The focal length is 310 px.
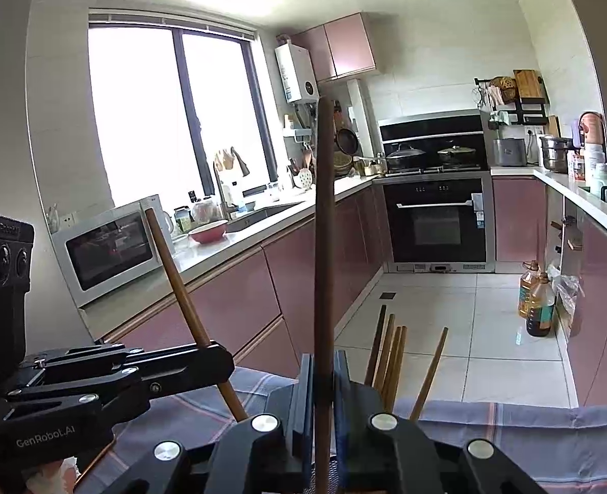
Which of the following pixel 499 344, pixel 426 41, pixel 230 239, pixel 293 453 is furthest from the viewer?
pixel 426 41

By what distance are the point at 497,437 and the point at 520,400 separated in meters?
1.107

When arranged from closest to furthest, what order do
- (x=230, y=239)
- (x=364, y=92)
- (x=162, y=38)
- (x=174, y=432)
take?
(x=174, y=432) < (x=230, y=239) < (x=162, y=38) < (x=364, y=92)

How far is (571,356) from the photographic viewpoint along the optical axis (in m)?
0.911

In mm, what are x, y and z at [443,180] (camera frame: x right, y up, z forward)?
(987, 499, 2060)

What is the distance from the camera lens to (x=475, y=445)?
0.057 m

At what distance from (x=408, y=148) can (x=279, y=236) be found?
1.574m

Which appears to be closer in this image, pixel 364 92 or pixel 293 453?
pixel 293 453

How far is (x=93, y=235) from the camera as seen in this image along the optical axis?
81.7 centimetres

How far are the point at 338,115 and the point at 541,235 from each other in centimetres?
203.4

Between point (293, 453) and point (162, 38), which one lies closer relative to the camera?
point (293, 453)

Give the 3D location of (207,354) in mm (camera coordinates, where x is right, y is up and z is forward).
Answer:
(-45, -48, 133)

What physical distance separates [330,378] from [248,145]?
7.728 ft

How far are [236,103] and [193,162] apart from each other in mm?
689

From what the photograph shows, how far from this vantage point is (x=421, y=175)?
213.2 cm

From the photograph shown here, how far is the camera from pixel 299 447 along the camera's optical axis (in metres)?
0.068

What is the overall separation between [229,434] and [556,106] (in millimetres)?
2737

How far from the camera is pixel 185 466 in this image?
0.060 metres

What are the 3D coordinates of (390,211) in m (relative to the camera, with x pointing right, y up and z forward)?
(0.667, 0.284, 2.341)

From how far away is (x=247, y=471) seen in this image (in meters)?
0.056

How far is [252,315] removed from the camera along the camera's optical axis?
45.52 inches

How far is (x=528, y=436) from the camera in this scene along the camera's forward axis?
0.221 meters

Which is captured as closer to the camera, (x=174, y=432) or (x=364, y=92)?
(x=174, y=432)
